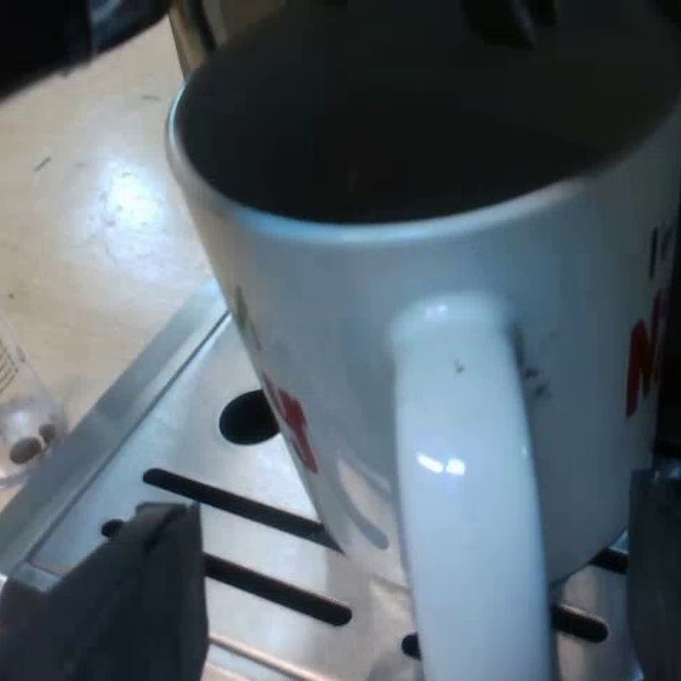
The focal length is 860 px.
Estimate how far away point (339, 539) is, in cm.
18.0
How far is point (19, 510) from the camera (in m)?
0.211
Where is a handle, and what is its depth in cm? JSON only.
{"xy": [470, 507], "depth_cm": 9.6}
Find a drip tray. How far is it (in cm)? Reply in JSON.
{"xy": [183, 429], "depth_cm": 21.8}
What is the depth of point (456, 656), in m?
0.096
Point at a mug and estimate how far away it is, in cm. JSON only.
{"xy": [436, 376], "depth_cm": 10.6}
